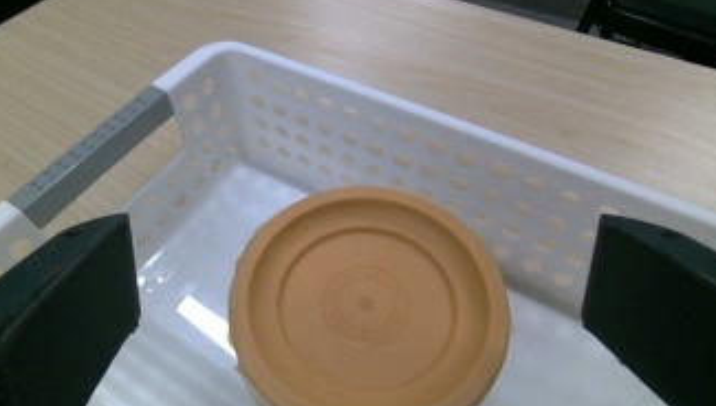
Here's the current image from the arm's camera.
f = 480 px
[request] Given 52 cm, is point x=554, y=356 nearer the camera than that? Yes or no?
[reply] yes
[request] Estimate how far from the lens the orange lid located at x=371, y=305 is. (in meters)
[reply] 0.143 m
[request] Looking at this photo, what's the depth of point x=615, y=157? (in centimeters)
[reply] 29.7 cm
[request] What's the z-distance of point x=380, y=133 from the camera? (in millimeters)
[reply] 223 mm
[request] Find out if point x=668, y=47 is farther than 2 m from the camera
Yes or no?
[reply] no
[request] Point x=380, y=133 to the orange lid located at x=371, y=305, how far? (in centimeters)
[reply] 10.1 cm
